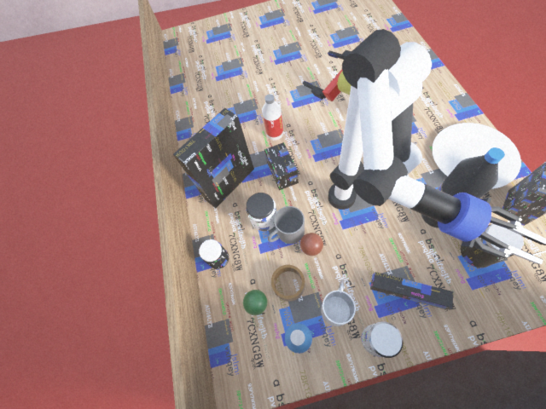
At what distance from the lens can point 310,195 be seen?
0.946 meters

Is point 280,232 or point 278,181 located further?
point 278,181

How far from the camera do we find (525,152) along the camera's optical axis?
6.038 ft

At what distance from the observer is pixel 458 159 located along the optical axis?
0.941 meters

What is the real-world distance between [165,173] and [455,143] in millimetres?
938

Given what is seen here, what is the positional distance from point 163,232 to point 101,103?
229.4cm

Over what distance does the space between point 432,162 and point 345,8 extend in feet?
2.919

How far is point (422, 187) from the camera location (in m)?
0.499

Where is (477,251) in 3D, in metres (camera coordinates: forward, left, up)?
(0.741, -0.521, -0.121)

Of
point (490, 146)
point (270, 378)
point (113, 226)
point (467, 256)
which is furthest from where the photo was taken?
point (113, 226)

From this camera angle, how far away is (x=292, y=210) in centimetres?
85.8

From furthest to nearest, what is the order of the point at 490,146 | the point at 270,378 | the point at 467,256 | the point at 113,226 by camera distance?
the point at 113,226
the point at 490,146
the point at 467,256
the point at 270,378

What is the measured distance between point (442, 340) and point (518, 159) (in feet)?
2.013

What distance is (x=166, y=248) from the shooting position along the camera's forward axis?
0.711m

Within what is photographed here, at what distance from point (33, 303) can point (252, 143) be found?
1.742 metres

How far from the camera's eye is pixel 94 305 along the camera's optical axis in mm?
1711

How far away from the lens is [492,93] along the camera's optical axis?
2.070 m

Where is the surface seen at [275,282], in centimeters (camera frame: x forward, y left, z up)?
(82.1, -0.6, -22.0)

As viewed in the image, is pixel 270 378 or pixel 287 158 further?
pixel 287 158

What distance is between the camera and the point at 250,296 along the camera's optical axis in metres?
0.766

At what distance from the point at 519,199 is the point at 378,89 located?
60.4cm

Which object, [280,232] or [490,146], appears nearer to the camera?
[280,232]

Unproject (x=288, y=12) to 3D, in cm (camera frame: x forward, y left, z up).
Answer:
(138.2, -7.5, 91.5)
